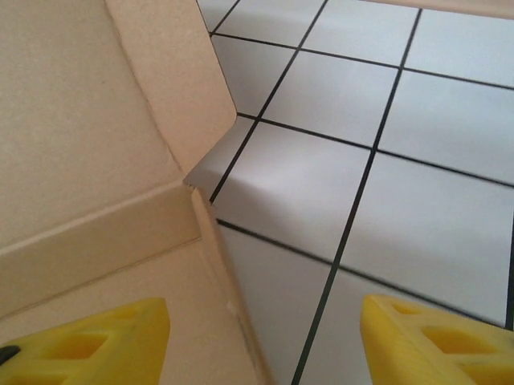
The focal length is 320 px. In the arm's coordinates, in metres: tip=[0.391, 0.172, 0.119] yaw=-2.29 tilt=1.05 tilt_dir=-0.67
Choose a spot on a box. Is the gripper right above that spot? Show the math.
Box: pixel (116, 102)
Going straight down, the gripper lands at: (279, 357)
Gap right in the picture ≈ -0.079 m
Gap up in the picture ≈ 0.116 m
Picture right, in the arm's axes = (cos(yaw), sin(yaw)) = (cos(-2.29), sin(-2.29)) = (-0.659, -0.752)
Picture up, in the arm's axes = (-sin(yaw), cos(yaw)) = (0.752, -0.659)
Move = gap right * picture right + gap up * picture up = -0.079 * (-0.659, -0.752) + 0.116 * (0.752, -0.659) = (0.139, -0.017) m
New position = tip + move = (0.391, 0.172) + (0.139, -0.017) = (0.530, 0.155) m
Distance to move = sqrt(0.139^2 + (-0.017)^2) = 0.140 m
Lined up (within 0.02 m)? 0.140 >= 0.02, so no
